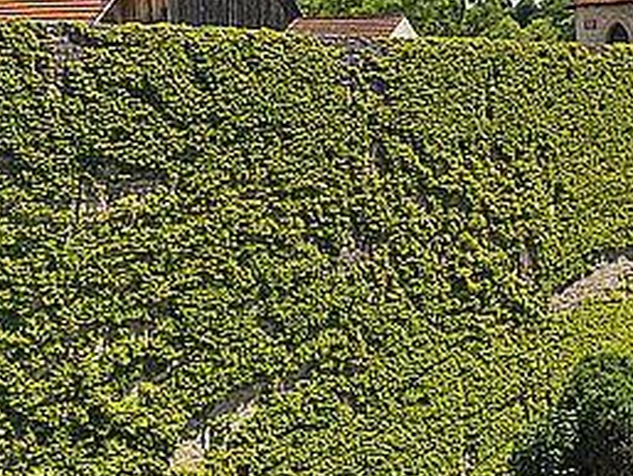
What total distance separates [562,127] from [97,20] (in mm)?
8537

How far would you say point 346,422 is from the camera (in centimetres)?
1457

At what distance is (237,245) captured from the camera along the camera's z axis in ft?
42.6

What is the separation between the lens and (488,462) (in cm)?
1658

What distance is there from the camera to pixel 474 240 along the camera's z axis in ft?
53.0

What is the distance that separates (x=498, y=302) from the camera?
16.6 metres

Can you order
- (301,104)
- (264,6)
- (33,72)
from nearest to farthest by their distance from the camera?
(33,72), (301,104), (264,6)

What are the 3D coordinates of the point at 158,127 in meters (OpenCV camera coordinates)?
(-1.81, -1.28, 12.02)

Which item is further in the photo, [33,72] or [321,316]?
[321,316]

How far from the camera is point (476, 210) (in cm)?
1621

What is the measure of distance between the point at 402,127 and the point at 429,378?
3796mm

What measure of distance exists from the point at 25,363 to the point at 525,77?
30.8 feet

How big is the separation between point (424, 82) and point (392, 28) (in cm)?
2423

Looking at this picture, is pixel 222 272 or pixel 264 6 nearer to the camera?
pixel 222 272

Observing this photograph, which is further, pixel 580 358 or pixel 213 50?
pixel 580 358

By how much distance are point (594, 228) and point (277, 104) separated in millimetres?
7540

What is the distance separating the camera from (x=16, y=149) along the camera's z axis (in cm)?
1091

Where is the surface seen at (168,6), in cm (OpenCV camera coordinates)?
(-283, -445, 1987)

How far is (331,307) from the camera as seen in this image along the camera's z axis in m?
14.2

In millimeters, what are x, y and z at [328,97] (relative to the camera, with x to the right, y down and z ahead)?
(169, -1898, 13900)

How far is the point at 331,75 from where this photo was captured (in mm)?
13906

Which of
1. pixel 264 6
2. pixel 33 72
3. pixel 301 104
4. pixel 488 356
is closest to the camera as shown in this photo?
pixel 33 72

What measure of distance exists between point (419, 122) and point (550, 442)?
5.79 metres
